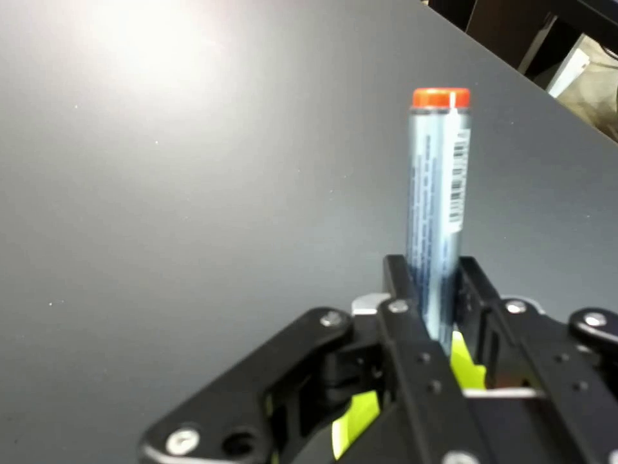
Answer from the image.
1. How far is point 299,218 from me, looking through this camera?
Maybe 0.332 m.
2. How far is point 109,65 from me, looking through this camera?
Maybe 0.383 m.
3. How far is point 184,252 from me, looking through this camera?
Maybe 0.331 m.
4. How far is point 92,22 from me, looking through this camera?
Maybe 0.396 m.
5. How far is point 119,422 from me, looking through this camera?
Maybe 0.301 m.
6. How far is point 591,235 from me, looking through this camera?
Maybe 0.311 m.
